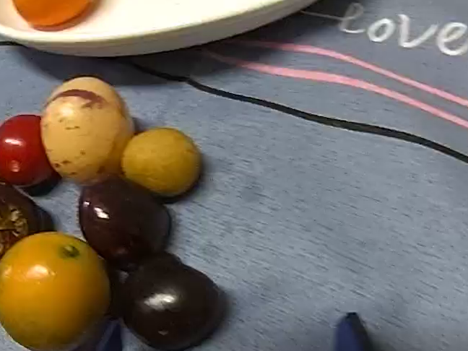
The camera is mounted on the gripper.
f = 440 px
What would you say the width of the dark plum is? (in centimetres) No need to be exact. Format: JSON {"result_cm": 3}
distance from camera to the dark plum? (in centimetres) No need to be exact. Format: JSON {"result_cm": 13}
